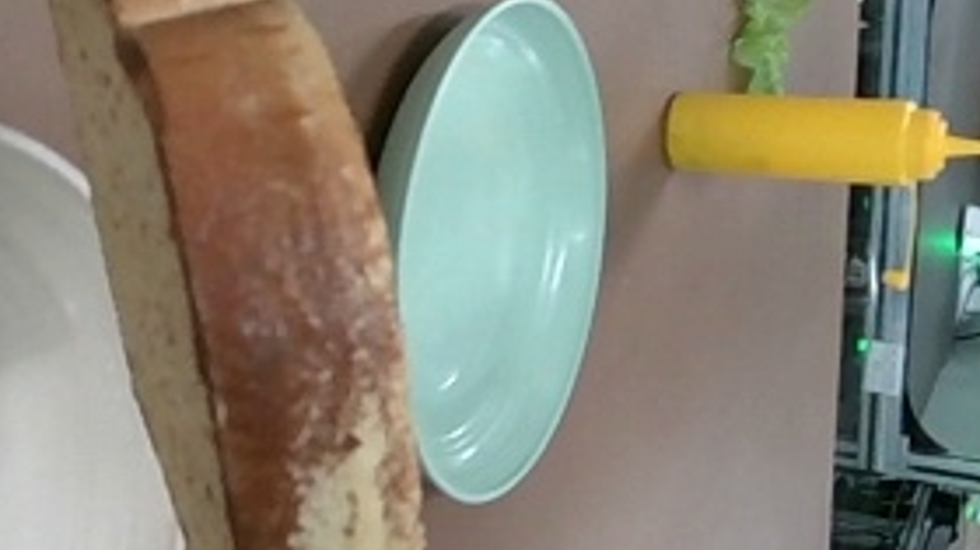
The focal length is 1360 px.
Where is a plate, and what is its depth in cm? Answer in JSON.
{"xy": [495, 155], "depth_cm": 56.9}
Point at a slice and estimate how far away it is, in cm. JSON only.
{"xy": [246, 246], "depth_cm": 11.2}
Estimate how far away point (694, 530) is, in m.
0.958
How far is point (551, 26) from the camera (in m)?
0.568
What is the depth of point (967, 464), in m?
2.264
